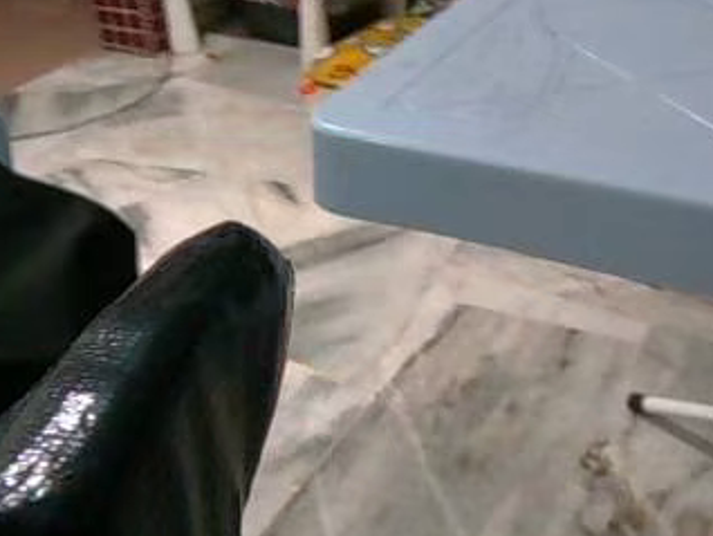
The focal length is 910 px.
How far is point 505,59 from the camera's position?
0.450 metres

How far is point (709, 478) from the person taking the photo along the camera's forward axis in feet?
3.709

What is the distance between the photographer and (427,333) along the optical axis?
1414 mm

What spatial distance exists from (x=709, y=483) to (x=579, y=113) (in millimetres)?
883

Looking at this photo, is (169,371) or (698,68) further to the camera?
(698,68)

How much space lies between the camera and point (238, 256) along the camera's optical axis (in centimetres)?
9.2

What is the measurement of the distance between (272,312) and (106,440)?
0.034m

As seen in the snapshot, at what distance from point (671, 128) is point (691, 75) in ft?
0.207

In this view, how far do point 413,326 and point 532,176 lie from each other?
1.083 meters

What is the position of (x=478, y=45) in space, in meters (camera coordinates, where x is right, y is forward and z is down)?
(0.064, 0.469, -0.116)

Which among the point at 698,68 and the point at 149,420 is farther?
the point at 698,68

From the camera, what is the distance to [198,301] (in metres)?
0.082

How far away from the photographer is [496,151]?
1.213 ft

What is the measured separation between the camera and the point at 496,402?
4.190ft

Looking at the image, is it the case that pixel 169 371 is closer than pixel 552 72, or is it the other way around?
pixel 169 371

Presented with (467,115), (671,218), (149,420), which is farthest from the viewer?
(467,115)

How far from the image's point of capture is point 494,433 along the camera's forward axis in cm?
122.9

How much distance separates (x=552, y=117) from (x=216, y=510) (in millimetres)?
340

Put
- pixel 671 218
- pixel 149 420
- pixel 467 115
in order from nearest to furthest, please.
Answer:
pixel 149 420 → pixel 671 218 → pixel 467 115

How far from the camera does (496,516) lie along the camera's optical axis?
43.96 inches

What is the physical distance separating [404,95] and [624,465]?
881mm

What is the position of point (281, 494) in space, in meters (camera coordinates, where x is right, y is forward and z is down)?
(-0.092, 1.179, 0.288)

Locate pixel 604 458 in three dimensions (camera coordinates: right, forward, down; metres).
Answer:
(0.329, 1.173, 0.255)
